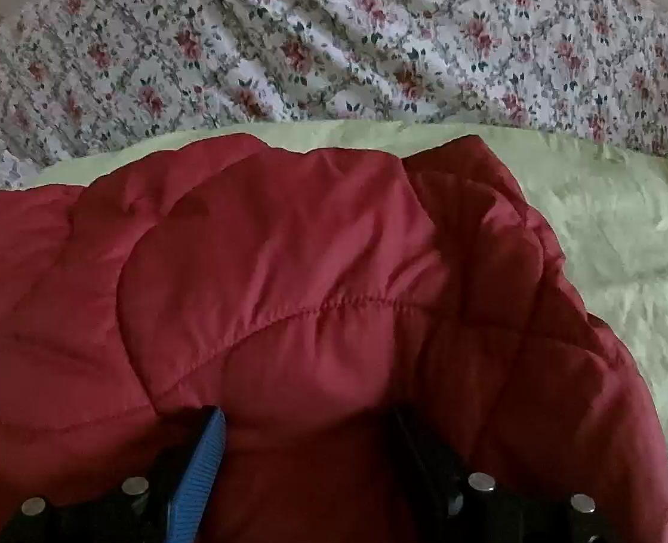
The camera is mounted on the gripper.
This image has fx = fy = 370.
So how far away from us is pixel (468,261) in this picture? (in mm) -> Pixel (468,261) lies at roughly 139 mm from the camera.
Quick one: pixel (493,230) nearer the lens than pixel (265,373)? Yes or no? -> no
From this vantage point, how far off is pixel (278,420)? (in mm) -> Seen from the camera, pixel (278,420) lies at a depth of 107 mm.
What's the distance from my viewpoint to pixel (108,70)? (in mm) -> Pixel (108,70) has a depth from the camera of 400 mm.
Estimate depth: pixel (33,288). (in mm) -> The camera is separated from pixel (33,288) by 124 mm.
